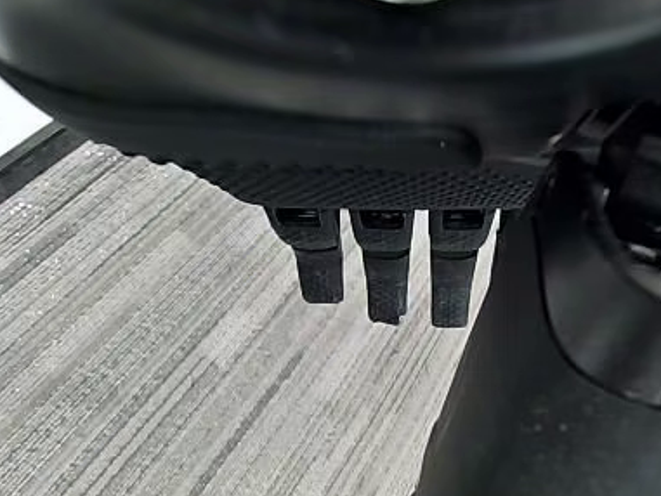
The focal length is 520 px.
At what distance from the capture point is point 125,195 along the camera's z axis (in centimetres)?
68.0

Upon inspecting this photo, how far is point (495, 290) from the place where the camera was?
6.2 cm

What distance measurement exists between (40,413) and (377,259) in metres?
0.536

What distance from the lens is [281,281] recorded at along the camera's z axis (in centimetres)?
72.2

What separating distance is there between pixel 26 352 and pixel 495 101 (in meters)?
0.633

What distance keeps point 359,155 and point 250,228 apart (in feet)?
2.206

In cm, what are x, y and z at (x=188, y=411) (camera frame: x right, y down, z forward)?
(-15.7, 18.6, 62.4)

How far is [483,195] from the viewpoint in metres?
0.087

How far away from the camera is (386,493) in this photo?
2.251 feet

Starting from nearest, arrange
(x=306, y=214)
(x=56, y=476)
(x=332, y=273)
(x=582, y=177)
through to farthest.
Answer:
(x=582, y=177) < (x=306, y=214) < (x=332, y=273) < (x=56, y=476)

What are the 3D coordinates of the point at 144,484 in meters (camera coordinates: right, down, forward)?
(-0.192, 0.250, 0.585)

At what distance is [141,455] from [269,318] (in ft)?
0.678

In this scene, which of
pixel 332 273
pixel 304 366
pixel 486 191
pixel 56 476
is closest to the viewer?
pixel 486 191

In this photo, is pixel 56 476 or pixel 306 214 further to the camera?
pixel 56 476

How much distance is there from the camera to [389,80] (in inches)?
2.08

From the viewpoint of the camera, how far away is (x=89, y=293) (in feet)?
2.066

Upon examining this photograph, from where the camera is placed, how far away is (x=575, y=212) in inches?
2.05

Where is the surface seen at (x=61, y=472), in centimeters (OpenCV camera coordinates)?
(-25.9, 22.2, 56.3)

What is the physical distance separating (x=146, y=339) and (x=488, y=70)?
634mm

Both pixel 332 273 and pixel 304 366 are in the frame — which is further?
pixel 304 366

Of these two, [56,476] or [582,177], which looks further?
[56,476]

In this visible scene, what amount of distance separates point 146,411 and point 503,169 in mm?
615

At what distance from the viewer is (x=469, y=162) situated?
0.203 feet
